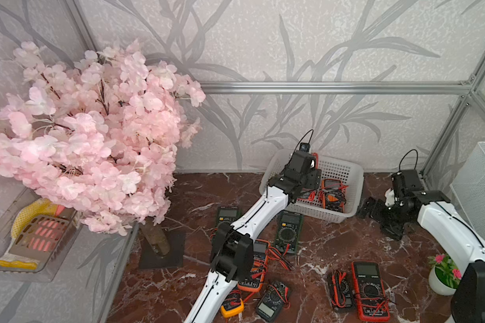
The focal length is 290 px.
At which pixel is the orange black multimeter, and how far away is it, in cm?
(332, 196), 107.8 cm
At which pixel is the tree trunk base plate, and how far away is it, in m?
(174, 258), 0.965 m
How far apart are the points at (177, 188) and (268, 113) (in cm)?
48.2
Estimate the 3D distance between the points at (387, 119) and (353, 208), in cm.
37.7
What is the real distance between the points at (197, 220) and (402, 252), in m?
0.74
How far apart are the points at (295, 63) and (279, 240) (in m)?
0.58
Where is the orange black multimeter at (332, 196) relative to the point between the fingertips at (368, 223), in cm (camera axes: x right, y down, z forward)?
-7.9, -8.6, 17.2
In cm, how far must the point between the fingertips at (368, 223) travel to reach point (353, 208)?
9.7
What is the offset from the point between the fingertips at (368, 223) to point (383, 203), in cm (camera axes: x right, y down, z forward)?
1.4, -6.5, -8.5
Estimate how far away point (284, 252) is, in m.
0.95
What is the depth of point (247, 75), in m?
0.95
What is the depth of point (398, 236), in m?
0.83
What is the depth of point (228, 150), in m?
1.19
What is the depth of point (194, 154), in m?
1.21
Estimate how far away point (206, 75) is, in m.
0.95
